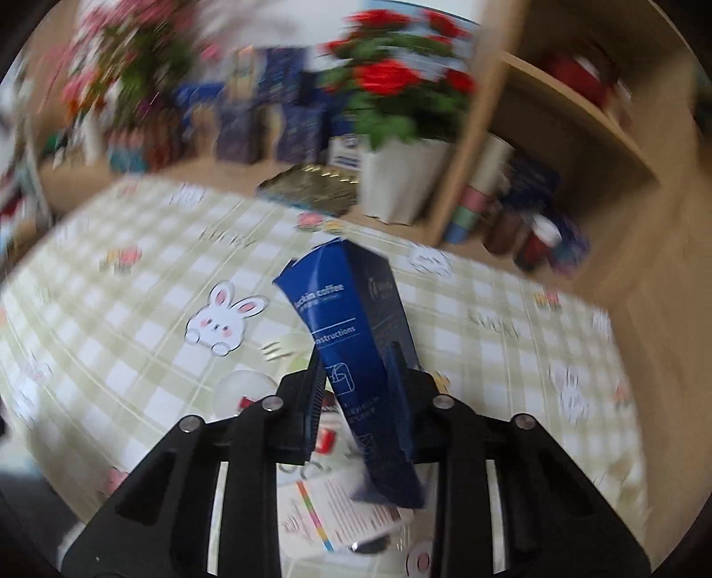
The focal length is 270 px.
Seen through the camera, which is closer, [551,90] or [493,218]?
[551,90]

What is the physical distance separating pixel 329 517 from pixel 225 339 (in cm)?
19.9

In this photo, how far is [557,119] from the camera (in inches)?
19.61

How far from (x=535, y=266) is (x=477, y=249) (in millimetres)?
144

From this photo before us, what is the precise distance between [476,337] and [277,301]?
0.254 m

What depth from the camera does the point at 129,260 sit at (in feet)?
0.983

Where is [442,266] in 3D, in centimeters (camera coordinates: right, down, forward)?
(13.6, -2.9, 42.2)

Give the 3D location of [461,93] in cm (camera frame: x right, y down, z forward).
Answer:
(17.2, -31.6, 34.5)

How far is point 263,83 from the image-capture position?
514 millimetres

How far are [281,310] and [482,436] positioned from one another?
270 mm

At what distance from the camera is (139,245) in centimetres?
32.6

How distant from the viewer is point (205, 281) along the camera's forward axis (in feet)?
1.011

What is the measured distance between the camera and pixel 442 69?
34.2 cm

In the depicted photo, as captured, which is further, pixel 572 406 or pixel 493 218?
pixel 493 218

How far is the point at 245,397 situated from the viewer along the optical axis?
0.222 meters

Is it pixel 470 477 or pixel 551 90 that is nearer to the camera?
pixel 470 477

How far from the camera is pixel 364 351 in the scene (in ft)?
0.354

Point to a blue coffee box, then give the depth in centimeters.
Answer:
(356,338), 10.7 centimeters
